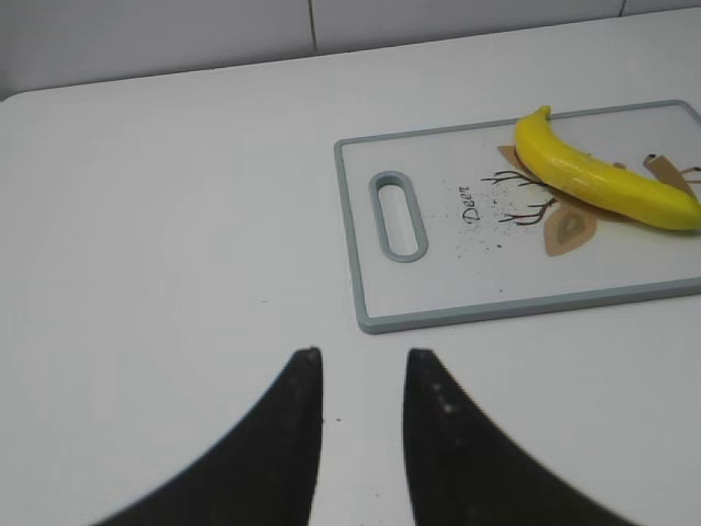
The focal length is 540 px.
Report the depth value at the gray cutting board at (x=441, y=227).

18.5 in

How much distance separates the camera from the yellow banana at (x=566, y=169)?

18.1 in

